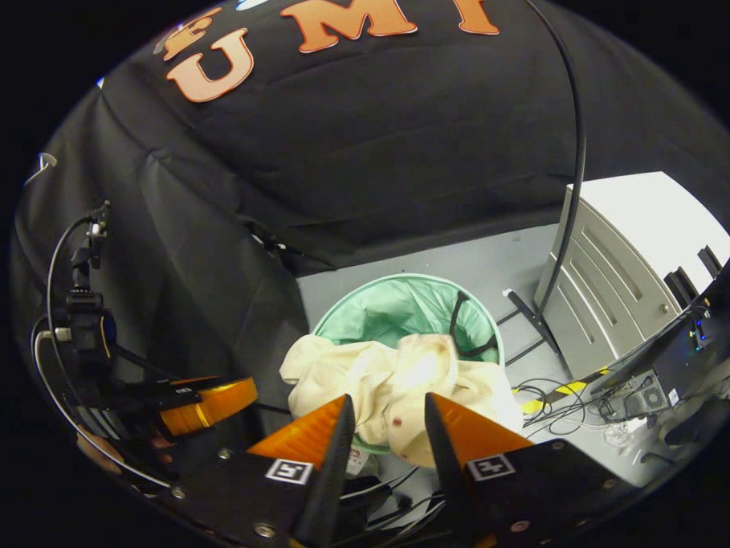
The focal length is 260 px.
In the depth comparison of the spot at (238, 258) and the spot at (292, 458), the closer one is the spot at (292, 458).
The Euclidean distance from the spot at (298, 228) to the spot at (238, 258) measures 11.3 inches.
The estimated depth of the spot at (299, 149) from the camera is 30.7 inches.
